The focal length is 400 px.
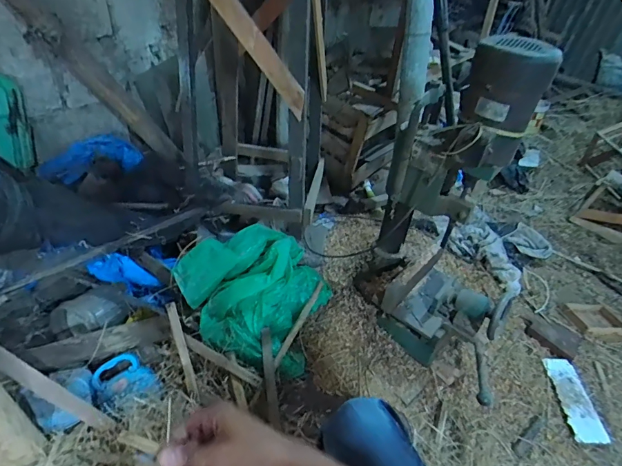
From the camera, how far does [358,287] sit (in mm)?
1117

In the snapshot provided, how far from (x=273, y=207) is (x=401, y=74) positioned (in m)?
0.62

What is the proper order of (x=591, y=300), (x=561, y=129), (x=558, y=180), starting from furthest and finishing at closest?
(x=561, y=129) > (x=558, y=180) > (x=591, y=300)

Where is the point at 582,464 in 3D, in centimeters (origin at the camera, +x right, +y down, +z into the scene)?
(63.0, 53.7, 91.5)

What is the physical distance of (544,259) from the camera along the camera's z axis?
145.1 cm

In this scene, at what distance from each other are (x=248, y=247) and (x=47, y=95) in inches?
30.53

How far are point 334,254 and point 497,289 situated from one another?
0.53 meters

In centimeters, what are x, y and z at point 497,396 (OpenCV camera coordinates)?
(48.1, 42.4, 102.0)

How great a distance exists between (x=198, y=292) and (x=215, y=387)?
21.9cm

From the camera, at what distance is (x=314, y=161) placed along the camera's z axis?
1.46 meters

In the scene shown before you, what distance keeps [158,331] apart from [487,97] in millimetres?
854

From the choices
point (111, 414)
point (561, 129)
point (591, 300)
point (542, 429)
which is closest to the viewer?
point (111, 414)

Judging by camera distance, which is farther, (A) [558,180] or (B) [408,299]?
(A) [558,180]

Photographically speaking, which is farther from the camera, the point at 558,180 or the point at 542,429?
the point at 558,180

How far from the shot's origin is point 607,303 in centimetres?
140.4

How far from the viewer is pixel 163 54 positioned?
4.490 ft

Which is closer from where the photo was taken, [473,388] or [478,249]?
[473,388]

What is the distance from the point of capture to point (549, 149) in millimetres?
2199

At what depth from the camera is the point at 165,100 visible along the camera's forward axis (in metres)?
1.31

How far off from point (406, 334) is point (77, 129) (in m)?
1.20

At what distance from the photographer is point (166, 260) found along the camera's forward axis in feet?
3.53

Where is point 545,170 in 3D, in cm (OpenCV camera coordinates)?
(125.4, -33.4, 211.6)

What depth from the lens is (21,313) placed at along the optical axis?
1002 mm
